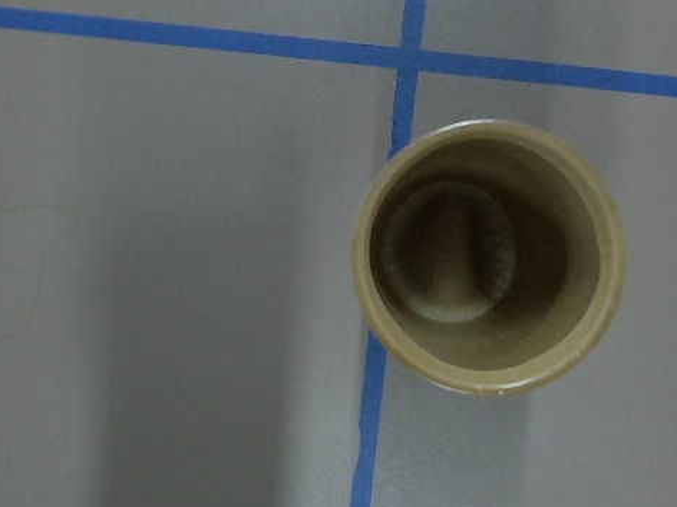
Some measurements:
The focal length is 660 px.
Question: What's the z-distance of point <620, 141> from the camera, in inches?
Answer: Depth: 12.4 inches.

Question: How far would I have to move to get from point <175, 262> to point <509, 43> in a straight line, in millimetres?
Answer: It's about 195 millimetres.

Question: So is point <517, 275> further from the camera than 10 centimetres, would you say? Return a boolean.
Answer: True

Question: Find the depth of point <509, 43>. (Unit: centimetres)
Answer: The camera is 31.8 centimetres from point <509, 43>.

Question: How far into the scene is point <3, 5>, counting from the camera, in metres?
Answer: Maybe 0.335 metres.

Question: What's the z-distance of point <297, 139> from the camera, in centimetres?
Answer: That's 32.7 centimetres.

